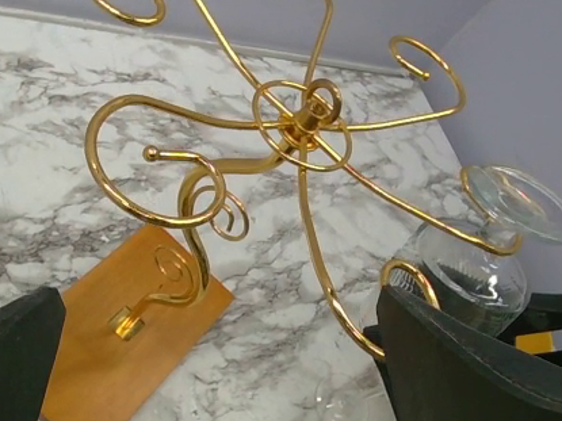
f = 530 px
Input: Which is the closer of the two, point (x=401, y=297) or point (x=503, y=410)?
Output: Point (x=503, y=410).
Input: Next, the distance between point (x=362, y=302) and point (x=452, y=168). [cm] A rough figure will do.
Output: 37 cm.
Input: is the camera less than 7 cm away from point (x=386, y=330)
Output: No.
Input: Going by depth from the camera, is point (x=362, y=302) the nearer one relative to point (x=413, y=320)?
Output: No.
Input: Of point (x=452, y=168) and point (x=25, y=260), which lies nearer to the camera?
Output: Point (x=25, y=260).
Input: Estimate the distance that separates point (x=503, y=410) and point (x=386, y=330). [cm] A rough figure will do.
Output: 6 cm.
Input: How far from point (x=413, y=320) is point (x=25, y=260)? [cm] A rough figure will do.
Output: 45 cm.
